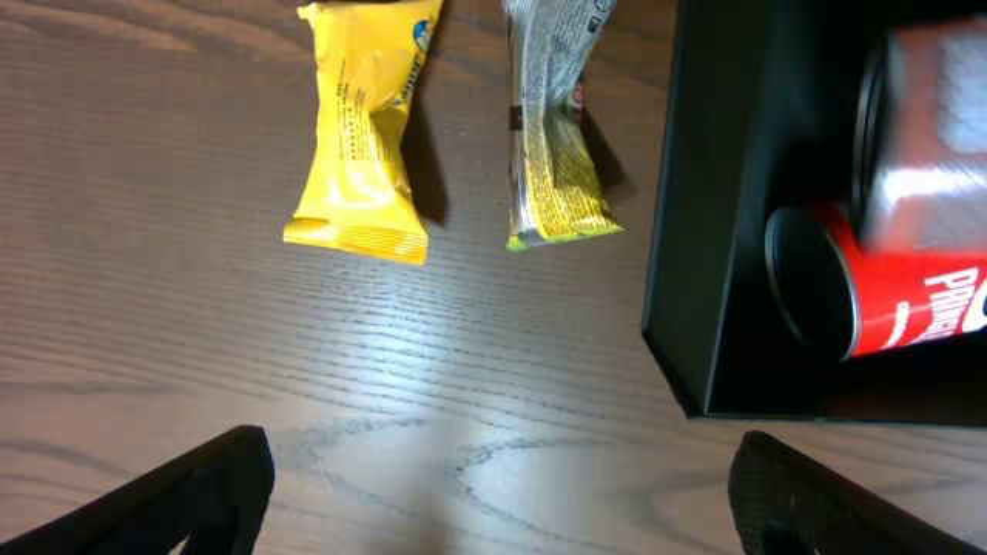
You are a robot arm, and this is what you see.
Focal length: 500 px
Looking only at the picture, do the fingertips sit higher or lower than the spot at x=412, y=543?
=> Higher.
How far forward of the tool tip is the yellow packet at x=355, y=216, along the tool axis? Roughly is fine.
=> 14 cm.
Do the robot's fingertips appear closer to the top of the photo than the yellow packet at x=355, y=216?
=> No.
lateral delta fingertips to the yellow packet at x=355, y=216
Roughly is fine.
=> Left by 6 cm.
